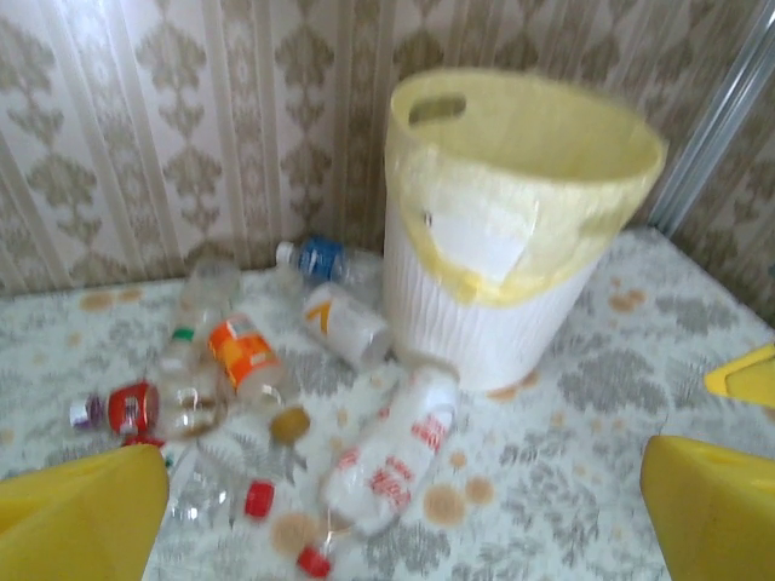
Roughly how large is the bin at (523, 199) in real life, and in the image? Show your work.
Real size ≈ 35.0 cm
Opposite edges: (418, 353), (552, 81)
Size in the image = √((552 - 418)² + (353 - 81)²) = 303 px
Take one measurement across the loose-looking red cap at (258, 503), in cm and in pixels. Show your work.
Real size ≈ 3.1 cm
Opposite edges: (256, 517), (262, 480)
Size in the image = √((262 - 256)² + (517 - 480)²) = 37 px
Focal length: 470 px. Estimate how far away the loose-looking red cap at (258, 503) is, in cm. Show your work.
Depth = focal length × real size / size in the image = 470 × 3.1 / 37 = 39.4 cm
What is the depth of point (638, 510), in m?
0.484
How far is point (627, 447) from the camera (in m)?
0.539
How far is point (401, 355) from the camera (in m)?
0.592
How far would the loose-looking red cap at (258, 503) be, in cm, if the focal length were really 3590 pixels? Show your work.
Depth = focal length × real size / size in the image = 3590 × 3.1 / 37 = 300.8 cm
